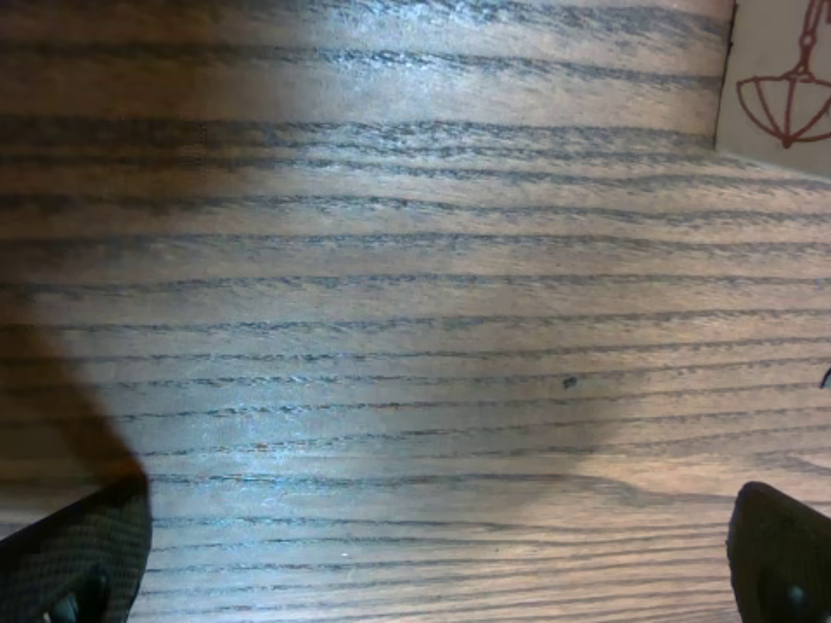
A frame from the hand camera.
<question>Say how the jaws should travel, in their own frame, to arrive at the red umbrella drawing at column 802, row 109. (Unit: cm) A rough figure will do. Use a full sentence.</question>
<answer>Using the gripper's own axes, the move from the fingertips to the red umbrella drawing at column 802, row 109 is 6 centimeters to the right, 6 centimeters up and 2 centimeters forward.</answer>
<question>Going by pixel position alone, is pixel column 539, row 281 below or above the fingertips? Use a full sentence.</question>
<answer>Pixel column 539, row 281 appears above the fingertips in the camera image.</answer>
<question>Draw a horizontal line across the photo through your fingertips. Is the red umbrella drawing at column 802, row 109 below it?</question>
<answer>No.</answer>
